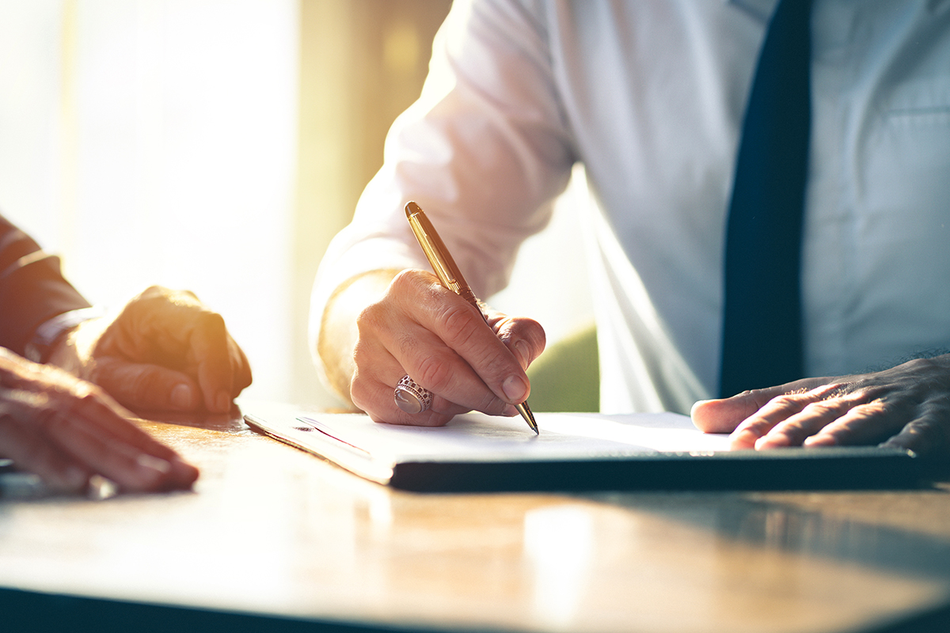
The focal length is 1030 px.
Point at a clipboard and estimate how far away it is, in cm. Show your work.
Location: (576, 453)
Edges: (248, 425), (923, 472)
Apparent span = sqrt((923 - 248)^2 + (472 - 425)^2) = 677 px
Real span ≈ 34.0 cm
Distance = focal length * real span / apparent span = 1030 * 34.0 / 677 = 51.7 cm
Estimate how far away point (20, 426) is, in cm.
47.3
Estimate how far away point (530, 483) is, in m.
0.494
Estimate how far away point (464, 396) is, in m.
0.669
